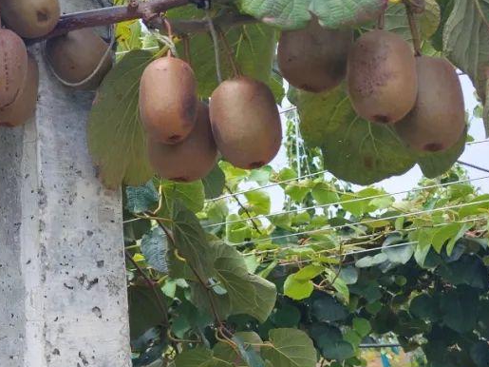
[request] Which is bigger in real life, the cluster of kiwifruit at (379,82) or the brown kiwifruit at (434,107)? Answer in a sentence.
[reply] The cluster of kiwifruit comes out bigger.
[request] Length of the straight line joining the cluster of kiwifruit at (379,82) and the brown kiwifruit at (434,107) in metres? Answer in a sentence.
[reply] The distance is about 0.047 m.
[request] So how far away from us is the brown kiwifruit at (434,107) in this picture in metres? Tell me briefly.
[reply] Approximately 0.836 m.
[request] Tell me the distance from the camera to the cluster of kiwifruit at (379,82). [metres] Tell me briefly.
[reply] 0.813 m from the camera.
